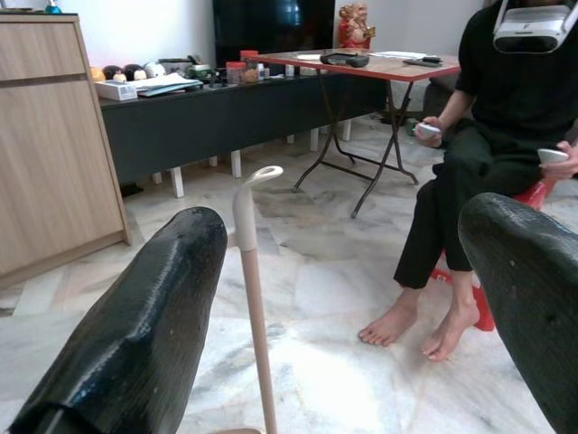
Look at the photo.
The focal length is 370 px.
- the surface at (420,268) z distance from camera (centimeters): 107
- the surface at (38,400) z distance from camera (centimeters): 6
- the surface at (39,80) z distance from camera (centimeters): 113
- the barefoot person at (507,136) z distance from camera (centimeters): 106
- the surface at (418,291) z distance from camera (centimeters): 113
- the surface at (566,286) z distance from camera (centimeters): 7
